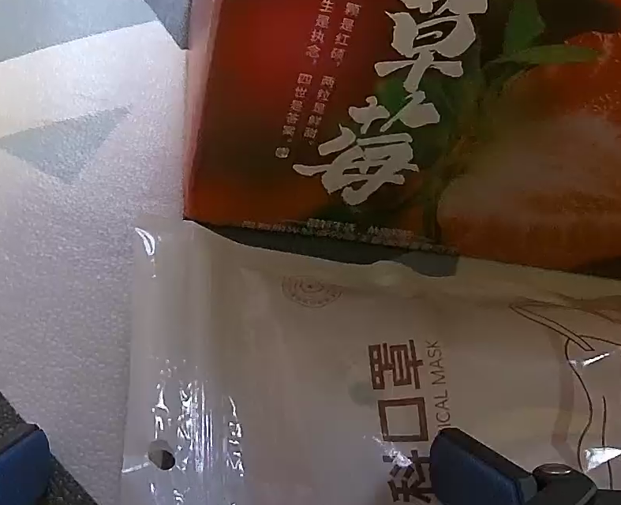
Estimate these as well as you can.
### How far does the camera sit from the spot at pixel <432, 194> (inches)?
Roughly 8.4 in from the viewpoint.

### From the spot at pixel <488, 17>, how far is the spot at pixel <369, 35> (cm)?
About 3.6 cm.

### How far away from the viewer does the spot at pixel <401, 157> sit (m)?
Roughly 0.199 m.

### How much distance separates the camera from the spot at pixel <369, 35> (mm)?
I'd estimate 162 mm.

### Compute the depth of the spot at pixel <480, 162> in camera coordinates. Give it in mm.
Roughly 203 mm from the viewpoint.

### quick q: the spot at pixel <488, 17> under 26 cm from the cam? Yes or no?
Yes.

